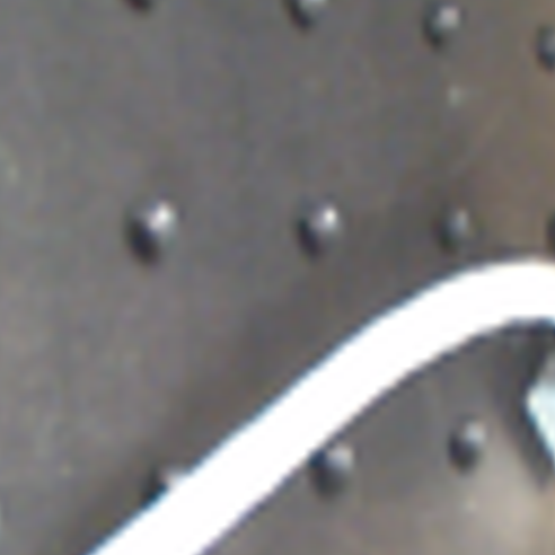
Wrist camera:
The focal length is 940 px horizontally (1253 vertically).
Measured in 3D, the distance from the spot at pixel (x=127, y=57) to the spot at pixel (x=136, y=480) is 0.038 m.
The estimated depth of the spot at pixel (x=436, y=242) from the camera is 0.133 m.
The spot at pixel (x=268, y=48) has a depth from the camera of 0.121 m.
